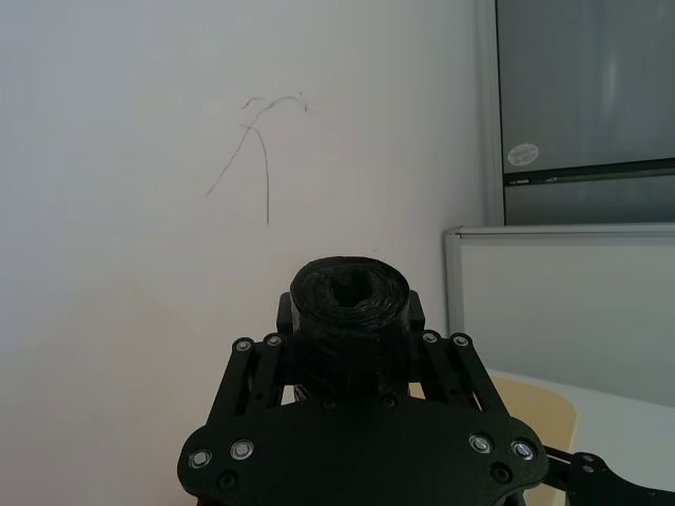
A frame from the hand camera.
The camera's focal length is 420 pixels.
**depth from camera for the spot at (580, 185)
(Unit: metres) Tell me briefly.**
It's about 0.902 m away.

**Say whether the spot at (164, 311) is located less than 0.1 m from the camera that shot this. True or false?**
false

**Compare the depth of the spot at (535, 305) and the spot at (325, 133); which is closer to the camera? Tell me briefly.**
It's the spot at (325, 133).

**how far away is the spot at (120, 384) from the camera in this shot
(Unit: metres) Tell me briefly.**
Somewhere near 0.340 m.

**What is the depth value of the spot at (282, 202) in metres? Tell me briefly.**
About 0.446 m from the camera.

